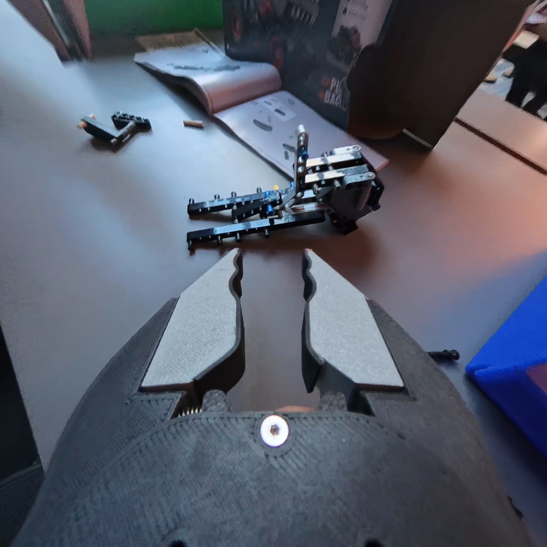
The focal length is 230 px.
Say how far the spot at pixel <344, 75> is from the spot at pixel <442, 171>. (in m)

The straight-line distance between the spot at pixel <344, 75> and the spot at pixel <442, 171> is 0.169 m.

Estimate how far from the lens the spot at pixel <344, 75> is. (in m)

By my estimate, the spot at pixel <344, 75> is 0.268 m from the camera.

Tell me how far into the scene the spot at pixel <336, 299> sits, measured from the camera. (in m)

The camera is separated from the spot at pixel <336, 299> by 0.094 m.

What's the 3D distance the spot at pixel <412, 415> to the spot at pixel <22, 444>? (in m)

The distance from the spot at pixel <412, 415> to the spot at pixel <22, 444> is 0.193 m.

